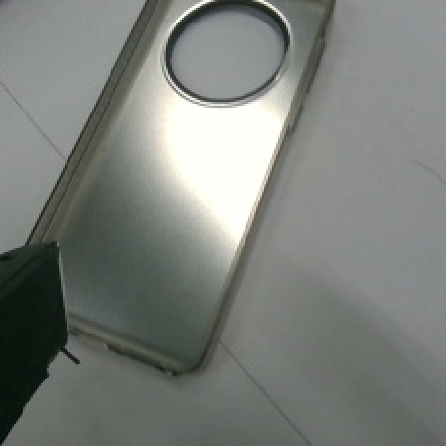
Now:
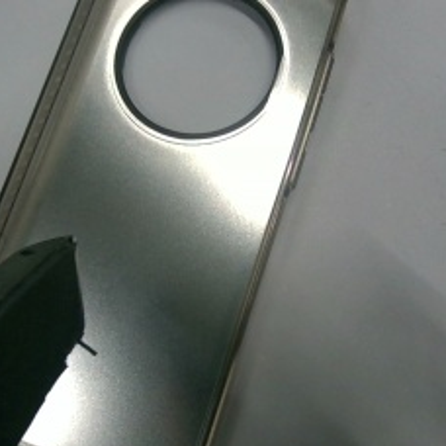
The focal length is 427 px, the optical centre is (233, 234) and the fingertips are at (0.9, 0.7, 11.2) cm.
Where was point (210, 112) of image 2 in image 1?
[232, 84]
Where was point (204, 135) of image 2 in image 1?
[226, 100]
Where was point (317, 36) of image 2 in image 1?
[313, 28]
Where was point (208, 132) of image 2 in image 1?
[229, 97]
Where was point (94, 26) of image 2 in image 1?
[152, 28]
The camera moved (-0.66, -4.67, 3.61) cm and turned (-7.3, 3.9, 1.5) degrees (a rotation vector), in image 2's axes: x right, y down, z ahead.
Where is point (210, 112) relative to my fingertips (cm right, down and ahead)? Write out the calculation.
Match in image 1: (232, 84)
Lens distortion: small
Without the rotation = (232, 84) rotated by (7.3, -3.9, -1.5) degrees = (197, 20)
Shift in y = 20 − 112 = -92 px
Pixels from centre = 20 − 234 = -214 px
Depth = (focal length × move down − pixels from centre × move ahead) / shift = (427 × (-4.67) − (-214) × 3.61) / (-92) = (-1994.09 − (-772.54)) / (-92) = -1221.55 / (-92) = 13.3 cm
Right of the camera = (x − centre x) × depth / focal length = (210 − 233) × 13.3 / 427 = -0.7 cm
Down from the camera = (y − centre y) × depth / focal length = (112 − 234) × 13.3 / 427 = -3.8 cm
From the fingertips = (right, down, depth) − fingertips = (-0.7, -3.8, 13.3) − (0.9, 0.7, 11.2) = (-1.6, -4.5, 2.1) cm
Would closing now pinch that exact spot? no
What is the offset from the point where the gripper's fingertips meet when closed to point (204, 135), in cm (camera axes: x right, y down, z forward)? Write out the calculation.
Match in image 1: (226, 100)
Lens distortion: small
Without the rotation = (226, 100) rotated by (7.3, -3.9, -1.5) degrees = (191, 37)
Shift in y = 37 − 135 = -98 px
Pixels from centre = 37 − 234 = -197 px
Depth = (focal length × move down − pixels from centre × move ahead) / shift = (427 × (-4.67) − (-197) × 3.61) / (-98) = (-1994.09 − (-711.17)) / (-98) = -1282.92 / (-98) = 13.1 cm
Right of the camera = (x − centre x) × depth / focal length = (204 − 233) × 13.1 / 427 = -0.9 cm
Down from the camera = (y − centre y) × depth / focal length = (135 − 234) × 13.1 / 427 = -3.0 cm
From the fingertips = (right, down, depth) − fingertips = (-0.9, -3.0, 13.1) − (0.9, 0.7, 11.2) = (-1.8, -3.7, 1.9) cm
Would closing now pinch that exact spot? no
